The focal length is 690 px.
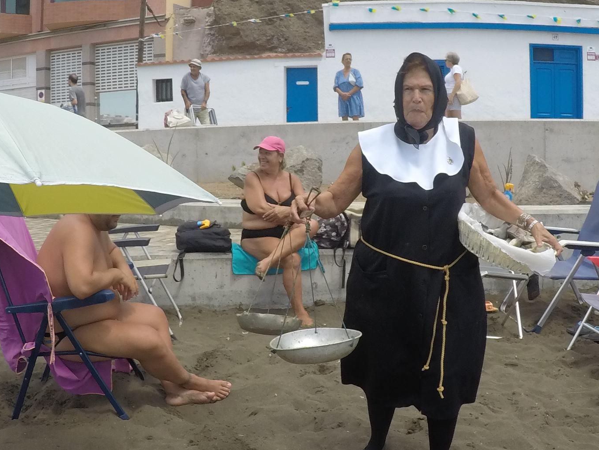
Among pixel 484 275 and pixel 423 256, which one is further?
pixel 484 275

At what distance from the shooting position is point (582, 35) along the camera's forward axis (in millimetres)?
19971

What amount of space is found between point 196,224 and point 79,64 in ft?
65.3

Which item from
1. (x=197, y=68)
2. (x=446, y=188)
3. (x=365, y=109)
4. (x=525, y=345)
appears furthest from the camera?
(x=365, y=109)

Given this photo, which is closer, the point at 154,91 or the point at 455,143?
the point at 455,143

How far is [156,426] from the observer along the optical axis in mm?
3609

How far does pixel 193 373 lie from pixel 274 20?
2026 centimetres

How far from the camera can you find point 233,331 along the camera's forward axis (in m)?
5.21

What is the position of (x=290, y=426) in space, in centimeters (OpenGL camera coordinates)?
(-5, -107, -367)

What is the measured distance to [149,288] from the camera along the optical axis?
5.52 m

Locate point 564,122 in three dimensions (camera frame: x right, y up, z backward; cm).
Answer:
(452, 173, -1168)

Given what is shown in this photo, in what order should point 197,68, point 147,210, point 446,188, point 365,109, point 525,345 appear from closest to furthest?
1. point 446,188
2. point 147,210
3. point 525,345
4. point 197,68
5. point 365,109

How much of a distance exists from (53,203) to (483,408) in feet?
8.50

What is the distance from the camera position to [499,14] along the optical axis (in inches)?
749

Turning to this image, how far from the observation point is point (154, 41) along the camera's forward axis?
71.7 ft

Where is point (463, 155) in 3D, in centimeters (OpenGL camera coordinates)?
(70, 29, -293)

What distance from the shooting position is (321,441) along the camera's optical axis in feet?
11.5

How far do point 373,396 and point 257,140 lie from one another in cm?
916

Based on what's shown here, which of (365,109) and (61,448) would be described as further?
(365,109)

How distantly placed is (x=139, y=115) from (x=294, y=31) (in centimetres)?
626

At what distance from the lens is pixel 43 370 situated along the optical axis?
4251 millimetres

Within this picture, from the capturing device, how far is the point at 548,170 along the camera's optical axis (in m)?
9.62

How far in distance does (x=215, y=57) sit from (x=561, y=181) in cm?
1208
